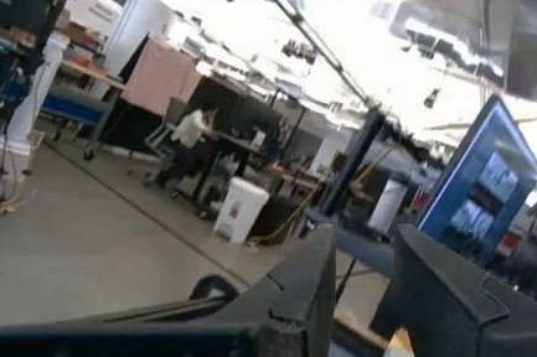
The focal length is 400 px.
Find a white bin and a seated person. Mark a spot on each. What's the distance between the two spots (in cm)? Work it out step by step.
White bin: at (239, 207), depth ~ 356.6 cm
Seated person: at (189, 132), depth ~ 387.2 cm
Offset in the image plane ~ 89.8 cm
Depth offset = 387.2 - 356.6 = 30.6 cm
Total distance = sqrt(offset in the image plane**2 + depth offset**2) = sqrt(89.8**2 + 30.6**2) = 94.9 cm
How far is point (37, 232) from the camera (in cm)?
225.4
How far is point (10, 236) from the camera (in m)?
2.103
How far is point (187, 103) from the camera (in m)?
4.019
